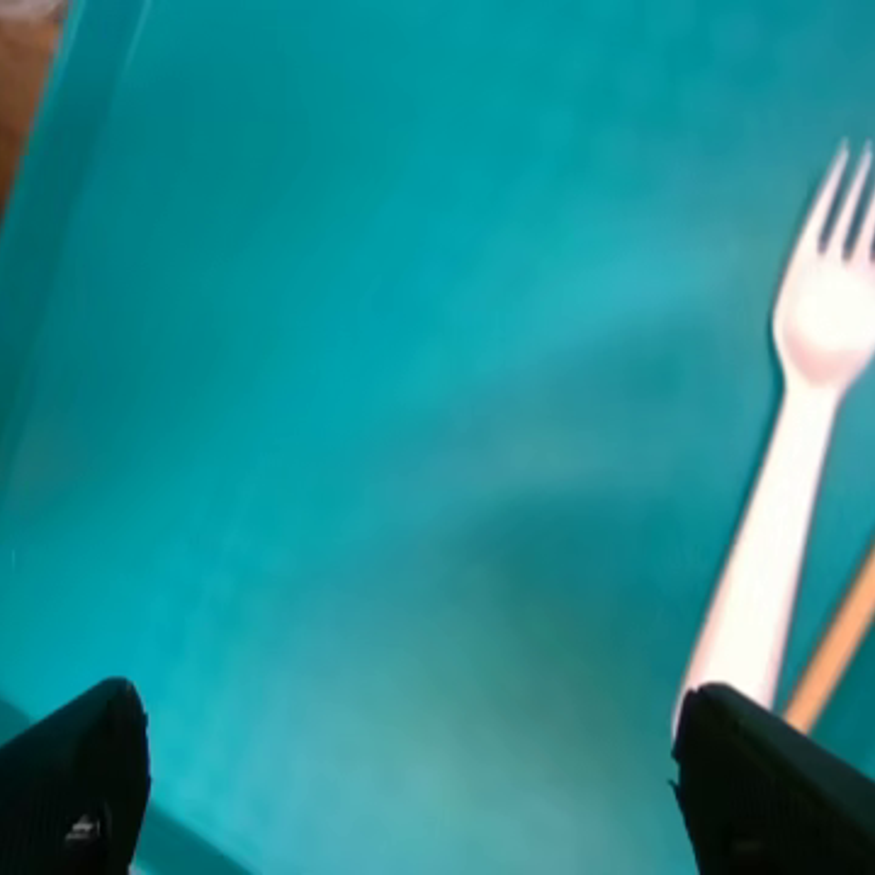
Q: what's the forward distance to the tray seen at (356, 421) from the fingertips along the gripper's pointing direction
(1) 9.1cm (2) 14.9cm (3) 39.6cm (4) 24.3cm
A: 2
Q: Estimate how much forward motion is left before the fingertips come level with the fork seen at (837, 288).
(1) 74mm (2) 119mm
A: 2
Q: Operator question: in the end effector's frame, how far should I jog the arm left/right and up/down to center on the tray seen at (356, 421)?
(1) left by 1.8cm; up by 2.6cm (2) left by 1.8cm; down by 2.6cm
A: 2
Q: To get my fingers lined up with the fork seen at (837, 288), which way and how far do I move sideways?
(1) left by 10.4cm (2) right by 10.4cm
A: 2
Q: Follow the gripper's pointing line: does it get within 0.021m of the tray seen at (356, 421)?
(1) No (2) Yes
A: 1
